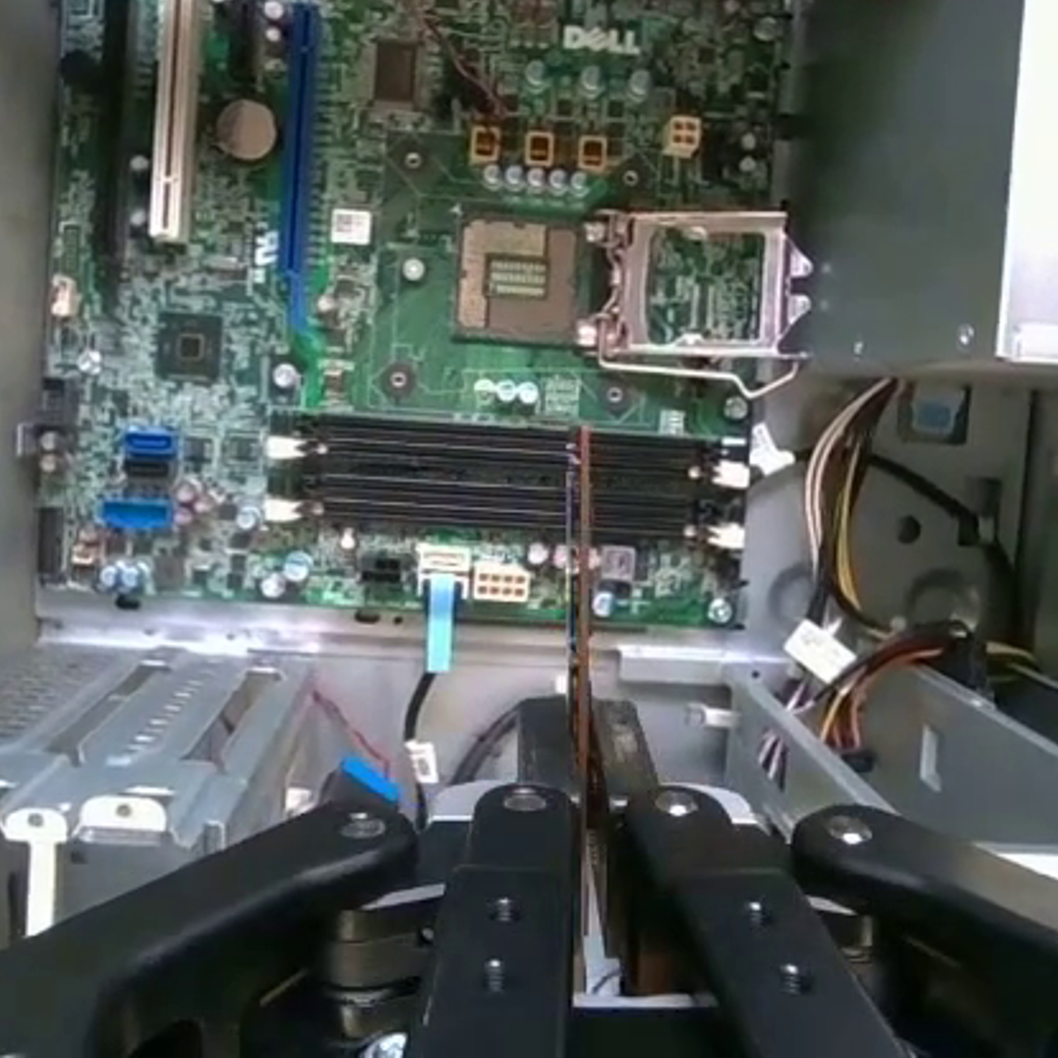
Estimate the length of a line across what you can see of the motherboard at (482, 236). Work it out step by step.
Physical span ≈ 24.0 cm
Edges: (58, 221), (781, 248)
Apparent span = sqrt((781 - 58)^2 + (248 - 221)^2) = 724 px
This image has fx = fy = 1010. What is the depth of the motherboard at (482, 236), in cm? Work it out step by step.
Depth = focal length * physical span / apparent span = 1010 * 24.0 / 724 = 33.5 cm
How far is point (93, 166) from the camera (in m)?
0.333
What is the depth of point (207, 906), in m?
0.096
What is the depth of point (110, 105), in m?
0.330
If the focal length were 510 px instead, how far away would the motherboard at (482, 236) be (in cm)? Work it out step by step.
Depth = focal length * physical span / apparent span = 510 * 24.0 / 724 = 16.9 cm
